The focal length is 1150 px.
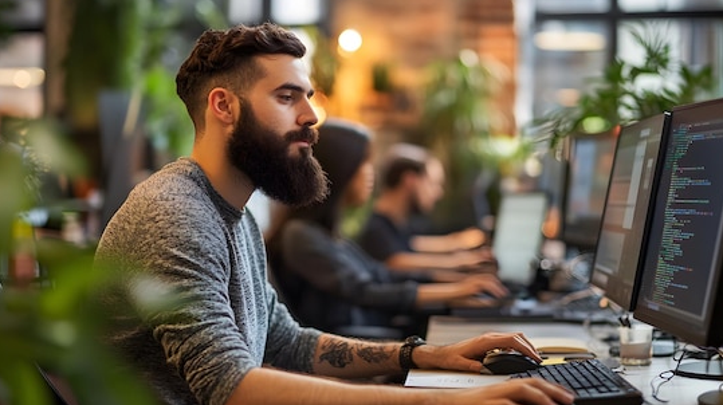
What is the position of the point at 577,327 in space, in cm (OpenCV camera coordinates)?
(55, 32, 291)

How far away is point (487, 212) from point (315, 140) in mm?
5403

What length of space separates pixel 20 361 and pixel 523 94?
7.95m

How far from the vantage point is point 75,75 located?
863 cm

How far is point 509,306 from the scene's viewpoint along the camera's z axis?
3529 millimetres

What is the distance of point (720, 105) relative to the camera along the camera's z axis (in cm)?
158

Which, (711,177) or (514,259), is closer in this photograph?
(711,177)

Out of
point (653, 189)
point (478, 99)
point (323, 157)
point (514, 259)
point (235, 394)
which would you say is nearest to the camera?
point (235, 394)

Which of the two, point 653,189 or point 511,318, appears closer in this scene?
point 653,189

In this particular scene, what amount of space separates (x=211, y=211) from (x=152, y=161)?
6.38 metres

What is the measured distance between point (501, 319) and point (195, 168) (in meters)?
1.41

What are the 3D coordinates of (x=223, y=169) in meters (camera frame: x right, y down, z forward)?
(-0.24, -0.06, 1.99)

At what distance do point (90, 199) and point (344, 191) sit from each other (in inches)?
160

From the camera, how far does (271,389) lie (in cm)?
155

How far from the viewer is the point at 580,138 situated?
364 cm

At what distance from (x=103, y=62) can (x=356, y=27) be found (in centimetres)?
189

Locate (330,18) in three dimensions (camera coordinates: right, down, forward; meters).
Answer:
(-0.23, -1.40, 8.69)

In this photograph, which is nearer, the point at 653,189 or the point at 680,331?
the point at 680,331

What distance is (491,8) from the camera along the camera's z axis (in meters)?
8.14

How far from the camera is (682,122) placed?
1.80m

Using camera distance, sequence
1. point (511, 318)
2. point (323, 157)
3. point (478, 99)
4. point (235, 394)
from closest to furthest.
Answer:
1. point (235, 394)
2. point (511, 318)
3. point (323, 157)
4. point (478, 99)

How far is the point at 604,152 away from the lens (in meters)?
3.37

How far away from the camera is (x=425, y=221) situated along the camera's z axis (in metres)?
7.37
